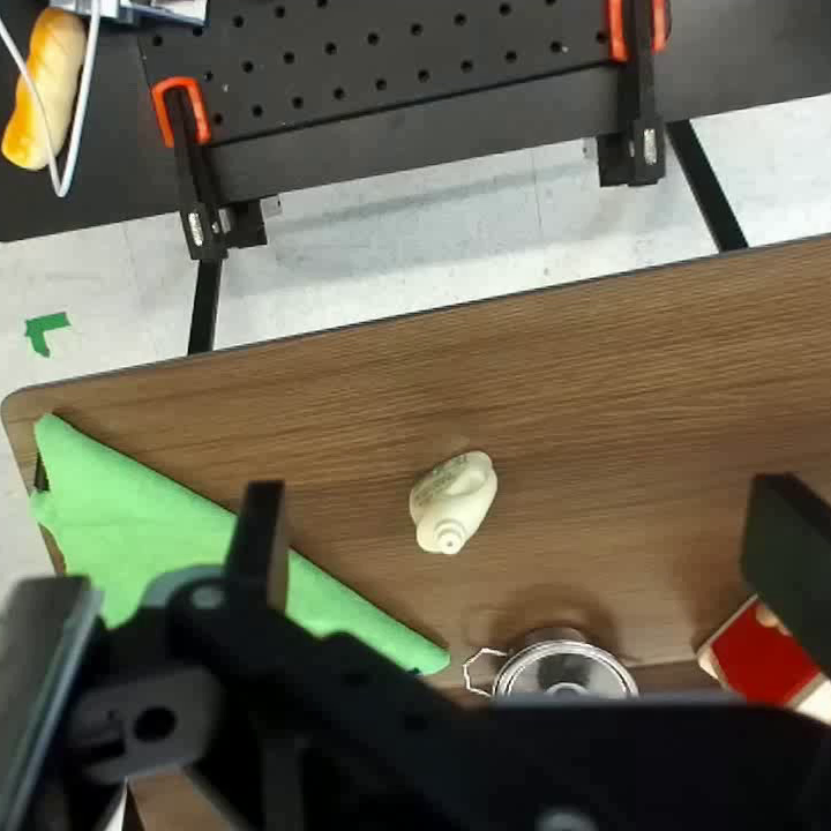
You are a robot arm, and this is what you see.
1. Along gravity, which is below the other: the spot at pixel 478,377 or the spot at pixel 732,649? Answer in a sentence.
Of the spot at pixel 478,377 and the spot at pixel 732,649, the spot at pixel 478,377 is lower.
